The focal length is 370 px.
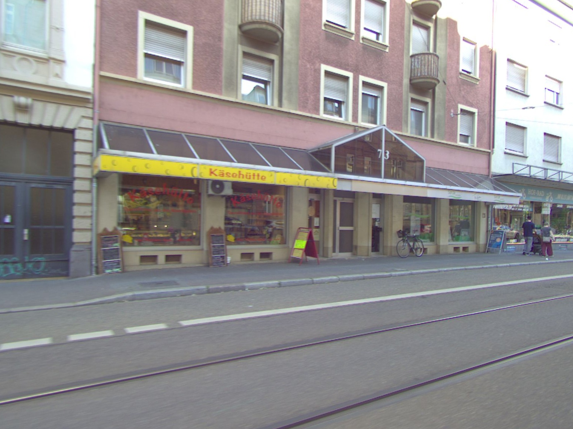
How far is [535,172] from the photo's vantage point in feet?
65.7

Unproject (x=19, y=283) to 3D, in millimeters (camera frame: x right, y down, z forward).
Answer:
(-5846, 1450, 7806)

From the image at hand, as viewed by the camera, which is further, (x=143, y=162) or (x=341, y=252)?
(x=341, y=252)

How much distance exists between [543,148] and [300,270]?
19817 mm

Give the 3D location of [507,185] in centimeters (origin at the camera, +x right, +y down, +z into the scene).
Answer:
(1171, -149, 2037)

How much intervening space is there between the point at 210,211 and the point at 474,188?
1121 centimetres

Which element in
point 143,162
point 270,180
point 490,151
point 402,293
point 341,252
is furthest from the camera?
point 490,151

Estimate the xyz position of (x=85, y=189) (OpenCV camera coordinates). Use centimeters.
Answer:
(-506, -61, 909)

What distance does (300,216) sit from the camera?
12871 millimetres

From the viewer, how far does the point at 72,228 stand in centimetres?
909

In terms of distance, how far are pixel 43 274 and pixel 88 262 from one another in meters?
1.05

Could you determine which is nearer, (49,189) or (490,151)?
(49,189)

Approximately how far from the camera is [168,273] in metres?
8.87

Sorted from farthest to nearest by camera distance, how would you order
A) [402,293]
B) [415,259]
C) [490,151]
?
[490,151] > [415,259] > [402,293]

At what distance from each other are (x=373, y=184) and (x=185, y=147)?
21.2ft

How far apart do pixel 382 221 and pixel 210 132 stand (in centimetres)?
814

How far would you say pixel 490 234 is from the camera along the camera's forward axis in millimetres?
18734

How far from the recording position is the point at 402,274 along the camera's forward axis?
10497 millimetres

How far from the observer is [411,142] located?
16012mm

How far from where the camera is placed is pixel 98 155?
25.9 ft

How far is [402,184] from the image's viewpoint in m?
13.5

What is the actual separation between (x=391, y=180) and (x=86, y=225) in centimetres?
968

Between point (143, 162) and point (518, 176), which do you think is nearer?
point (143, 162)
